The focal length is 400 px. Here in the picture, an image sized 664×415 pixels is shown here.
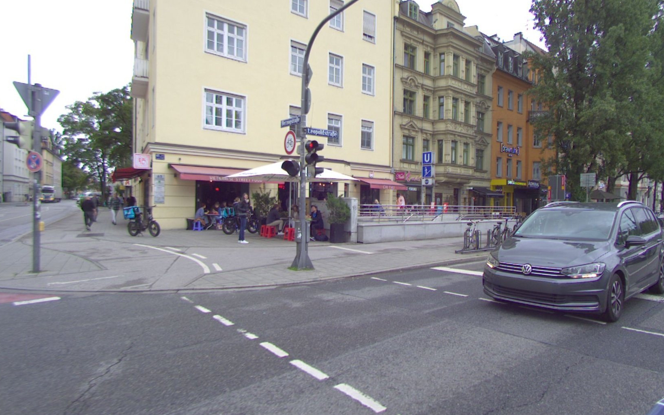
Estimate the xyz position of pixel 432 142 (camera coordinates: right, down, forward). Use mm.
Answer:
(7942, -4965, 31546)

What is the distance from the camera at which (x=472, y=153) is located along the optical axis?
32990 millimetres

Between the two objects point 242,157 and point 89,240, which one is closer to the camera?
point 89,240

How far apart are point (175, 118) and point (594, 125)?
91.2 feet

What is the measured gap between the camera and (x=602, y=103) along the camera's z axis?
26.9 meters

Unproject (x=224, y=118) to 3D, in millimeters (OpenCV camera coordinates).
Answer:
(-5530, -4427, 21032)

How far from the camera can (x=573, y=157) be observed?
98.8ft

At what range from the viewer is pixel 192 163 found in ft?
65.0

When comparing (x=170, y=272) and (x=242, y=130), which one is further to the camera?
(x=242, y=130)

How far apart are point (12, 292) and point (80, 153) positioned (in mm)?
58240

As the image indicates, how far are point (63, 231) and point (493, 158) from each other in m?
33.5

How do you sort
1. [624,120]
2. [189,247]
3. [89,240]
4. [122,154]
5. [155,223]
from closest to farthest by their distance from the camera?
[189,247]
[89,240]
[155,223]
[624,120]
[122,154]

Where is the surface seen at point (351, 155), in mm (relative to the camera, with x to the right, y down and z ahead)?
(1274, -3267, 26273)

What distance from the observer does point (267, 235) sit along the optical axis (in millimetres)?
16613

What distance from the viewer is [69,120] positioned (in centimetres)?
5976

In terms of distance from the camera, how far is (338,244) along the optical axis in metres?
13.9

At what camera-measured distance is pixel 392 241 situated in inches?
606

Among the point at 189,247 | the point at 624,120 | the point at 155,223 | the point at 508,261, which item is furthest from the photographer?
the point at 624,120

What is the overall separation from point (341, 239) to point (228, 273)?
6.48 metres

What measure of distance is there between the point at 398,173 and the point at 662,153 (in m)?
25.0

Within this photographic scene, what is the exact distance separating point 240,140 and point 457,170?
18.0 m

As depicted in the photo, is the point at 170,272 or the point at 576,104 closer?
the point at 170,272

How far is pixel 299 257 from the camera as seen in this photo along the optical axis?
950 centimetres
